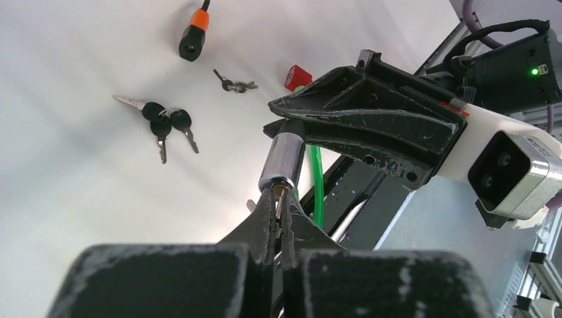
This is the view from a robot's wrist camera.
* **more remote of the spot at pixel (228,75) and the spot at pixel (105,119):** the spot at pixel (228,75)
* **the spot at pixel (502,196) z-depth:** 6.6 inches
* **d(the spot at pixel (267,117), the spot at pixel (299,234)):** 12.2 inches
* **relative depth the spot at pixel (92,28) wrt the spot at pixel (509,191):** 5.3 inches
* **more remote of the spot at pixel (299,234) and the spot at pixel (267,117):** the spot at pixel (267,117)
